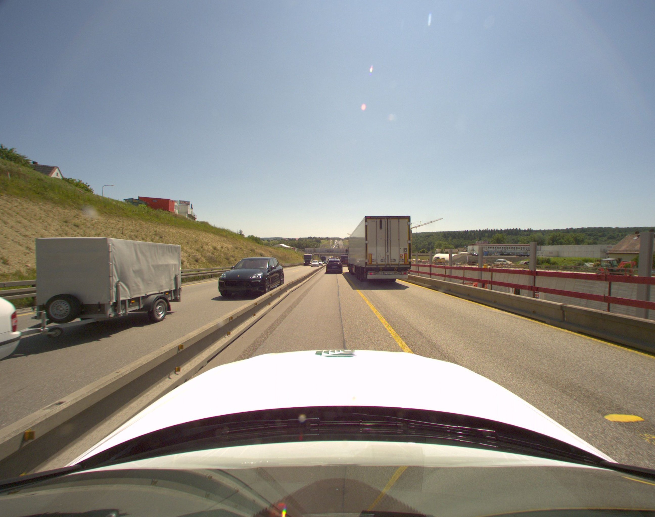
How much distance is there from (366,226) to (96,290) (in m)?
11.0

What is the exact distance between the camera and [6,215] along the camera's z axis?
47.0ft

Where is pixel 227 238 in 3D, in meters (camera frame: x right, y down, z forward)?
(-21.30, -3.68, 49.67)

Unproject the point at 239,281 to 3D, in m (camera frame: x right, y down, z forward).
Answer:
(-4.02, 1.04, 10.59)

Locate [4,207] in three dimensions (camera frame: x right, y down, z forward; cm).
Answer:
(-2006, -302, 1500)

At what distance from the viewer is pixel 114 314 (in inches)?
215

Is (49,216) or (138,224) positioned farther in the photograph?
(138,224)

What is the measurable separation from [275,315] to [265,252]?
2448 inches

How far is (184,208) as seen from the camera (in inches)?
2965

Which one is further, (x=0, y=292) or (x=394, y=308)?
(x=394, y=308)

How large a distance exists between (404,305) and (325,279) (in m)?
10.9

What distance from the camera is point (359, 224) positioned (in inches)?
642

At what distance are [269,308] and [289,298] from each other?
2344mm

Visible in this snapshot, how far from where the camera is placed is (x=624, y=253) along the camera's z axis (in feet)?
184

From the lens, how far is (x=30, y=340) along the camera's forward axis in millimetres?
3485

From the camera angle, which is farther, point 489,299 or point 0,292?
point 489,299

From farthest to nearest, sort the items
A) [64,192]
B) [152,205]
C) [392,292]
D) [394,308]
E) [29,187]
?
[152,205] → [64,192] → [29,187] → [392,292] → [394,308]

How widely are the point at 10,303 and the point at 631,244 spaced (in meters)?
89.9

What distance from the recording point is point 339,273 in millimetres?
26428

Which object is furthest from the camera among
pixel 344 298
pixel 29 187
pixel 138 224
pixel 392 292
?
pixel 138 224

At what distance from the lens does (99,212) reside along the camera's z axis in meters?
22.7

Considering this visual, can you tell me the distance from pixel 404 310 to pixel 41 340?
23.8 feet

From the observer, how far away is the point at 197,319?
20.7 ft
